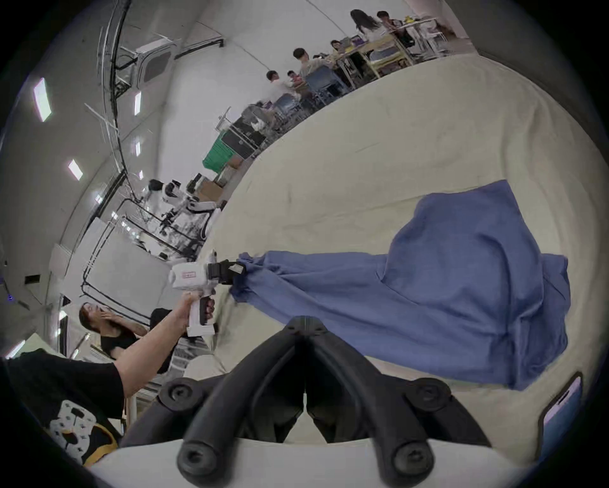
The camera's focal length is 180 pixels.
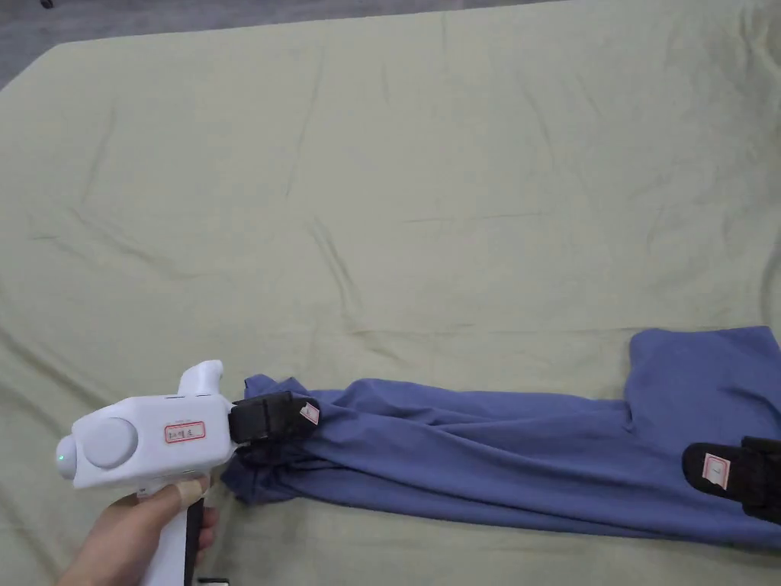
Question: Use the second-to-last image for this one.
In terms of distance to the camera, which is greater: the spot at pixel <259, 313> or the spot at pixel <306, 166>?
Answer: the spot at pixel <306, 166>

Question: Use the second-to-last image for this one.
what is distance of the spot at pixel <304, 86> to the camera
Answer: 261.0 cm

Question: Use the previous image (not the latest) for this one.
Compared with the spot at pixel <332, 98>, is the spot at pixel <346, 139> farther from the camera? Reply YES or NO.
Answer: NO

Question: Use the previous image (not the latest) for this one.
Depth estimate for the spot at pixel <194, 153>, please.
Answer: 735.4 cm

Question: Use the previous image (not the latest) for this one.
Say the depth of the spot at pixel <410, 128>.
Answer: 34.1 cm

